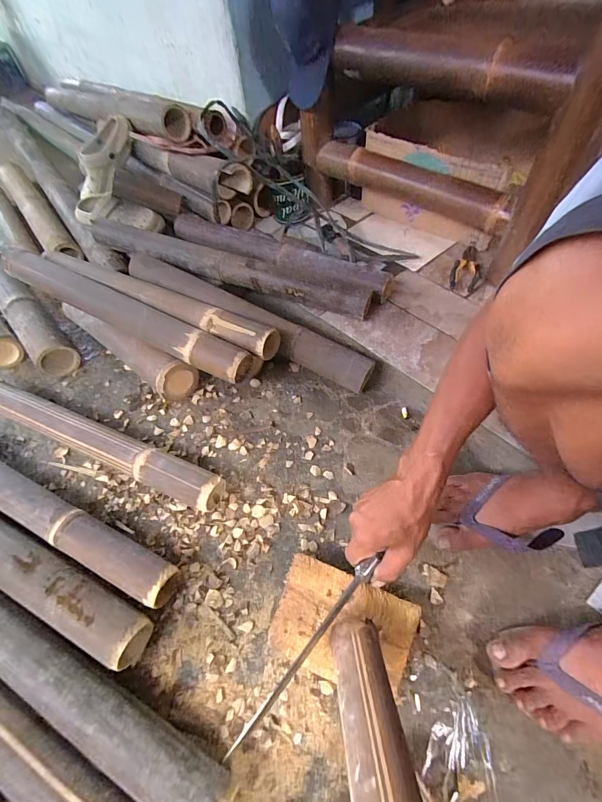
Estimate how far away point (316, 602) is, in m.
0.425
